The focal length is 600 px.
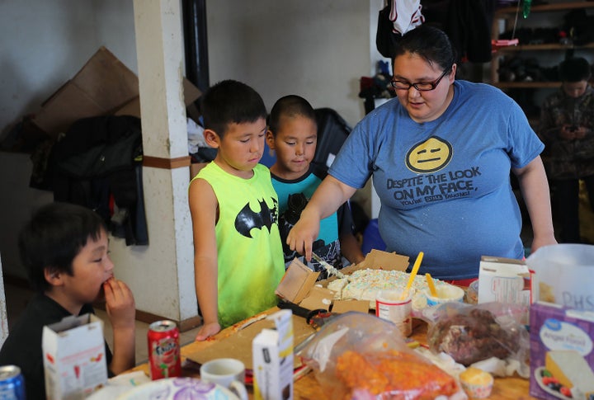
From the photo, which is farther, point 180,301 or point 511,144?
point 180,301

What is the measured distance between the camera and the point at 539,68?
6.00 meters

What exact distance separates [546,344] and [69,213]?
1097mm

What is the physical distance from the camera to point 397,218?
206cm

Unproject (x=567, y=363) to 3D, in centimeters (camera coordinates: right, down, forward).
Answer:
(52, 32, 116)

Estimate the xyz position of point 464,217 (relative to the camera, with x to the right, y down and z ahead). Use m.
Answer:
(0.54, 0.06, 1.94)

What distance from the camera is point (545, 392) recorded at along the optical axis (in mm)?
1204

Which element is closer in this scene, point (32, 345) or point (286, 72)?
point (32, 345)

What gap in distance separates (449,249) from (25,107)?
4.34 meters

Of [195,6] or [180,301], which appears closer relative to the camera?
[180,301]

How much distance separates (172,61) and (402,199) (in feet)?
6.96

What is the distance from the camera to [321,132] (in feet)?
14.9

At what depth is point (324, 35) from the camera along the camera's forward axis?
4934 millimetres

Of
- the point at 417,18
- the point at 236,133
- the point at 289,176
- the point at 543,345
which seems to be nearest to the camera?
the point at 543,345

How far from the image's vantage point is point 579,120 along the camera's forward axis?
193 inches

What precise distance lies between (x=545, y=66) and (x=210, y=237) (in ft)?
18.1

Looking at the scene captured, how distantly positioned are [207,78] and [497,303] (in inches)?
162

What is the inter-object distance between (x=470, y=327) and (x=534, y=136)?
900 millimetres

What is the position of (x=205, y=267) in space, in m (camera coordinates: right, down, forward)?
(-0.27, 0.20, 1.75)

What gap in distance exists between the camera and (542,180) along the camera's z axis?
204 centimetres

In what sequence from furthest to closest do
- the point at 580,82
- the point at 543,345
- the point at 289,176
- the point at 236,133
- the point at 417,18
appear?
the point at 580,82 > the point at 417,18 > the point at 289,176 > the point at 236,133 > the point at 543,345

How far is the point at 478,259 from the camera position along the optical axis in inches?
77.1

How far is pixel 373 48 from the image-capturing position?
181 inches
